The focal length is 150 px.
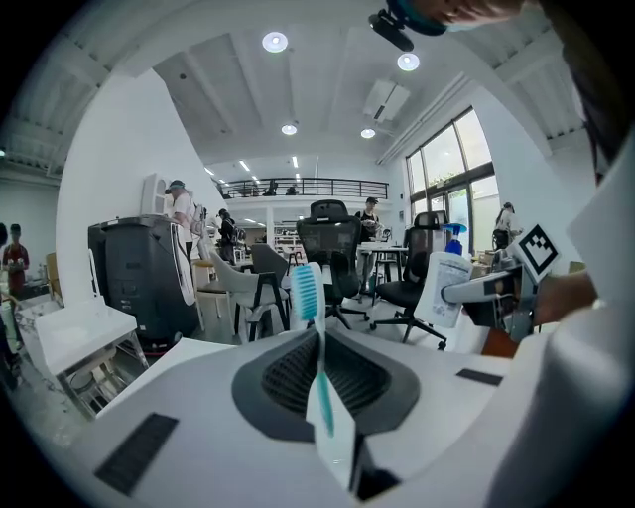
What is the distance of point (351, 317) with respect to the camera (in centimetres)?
151.0

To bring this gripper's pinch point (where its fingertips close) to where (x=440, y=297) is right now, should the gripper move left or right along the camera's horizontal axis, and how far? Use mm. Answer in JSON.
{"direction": "right", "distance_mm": 179}

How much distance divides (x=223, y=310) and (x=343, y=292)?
1471 millimetres

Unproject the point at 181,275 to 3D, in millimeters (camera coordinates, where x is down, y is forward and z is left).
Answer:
(175, 1009, 1174)

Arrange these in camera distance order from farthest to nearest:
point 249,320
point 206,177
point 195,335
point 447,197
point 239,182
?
point 239,182 → point 447,197 → point 206,177 → point 195,335 → point 249,320

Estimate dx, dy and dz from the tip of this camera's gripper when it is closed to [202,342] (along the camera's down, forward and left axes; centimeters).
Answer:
(24.9, 28.3, 40.4)

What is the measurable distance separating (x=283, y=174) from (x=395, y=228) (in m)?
5.02

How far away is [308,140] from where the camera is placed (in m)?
4.89

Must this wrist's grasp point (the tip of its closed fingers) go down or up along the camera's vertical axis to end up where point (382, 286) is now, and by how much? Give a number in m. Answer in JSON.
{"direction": "down", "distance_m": 0.212}

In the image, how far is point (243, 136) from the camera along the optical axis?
4.50m

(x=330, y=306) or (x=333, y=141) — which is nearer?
(x=330, y=306)

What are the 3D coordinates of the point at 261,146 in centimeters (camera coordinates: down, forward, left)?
(-422.4, 485.0, 220.5)

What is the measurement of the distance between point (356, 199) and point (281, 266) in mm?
5057

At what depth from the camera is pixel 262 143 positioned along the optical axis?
188.66 inches

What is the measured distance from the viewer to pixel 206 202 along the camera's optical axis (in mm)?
2796

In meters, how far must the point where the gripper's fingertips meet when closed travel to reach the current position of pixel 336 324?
1.44

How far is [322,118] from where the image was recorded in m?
4.21

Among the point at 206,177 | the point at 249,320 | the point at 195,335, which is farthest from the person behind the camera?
the point at 206,177

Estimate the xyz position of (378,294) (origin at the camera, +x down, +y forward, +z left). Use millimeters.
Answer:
(320, 1146, -489)

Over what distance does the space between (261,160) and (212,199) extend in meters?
3.29

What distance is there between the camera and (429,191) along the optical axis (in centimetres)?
390.0

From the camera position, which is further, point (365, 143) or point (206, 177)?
point (365, 143)

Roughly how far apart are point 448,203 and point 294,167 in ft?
18.39

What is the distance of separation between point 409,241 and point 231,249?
3.16 metres

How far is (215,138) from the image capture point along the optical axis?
4289 millimetres

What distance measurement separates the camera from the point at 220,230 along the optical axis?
9.361 ft

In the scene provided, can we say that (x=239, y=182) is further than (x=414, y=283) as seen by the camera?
Yes
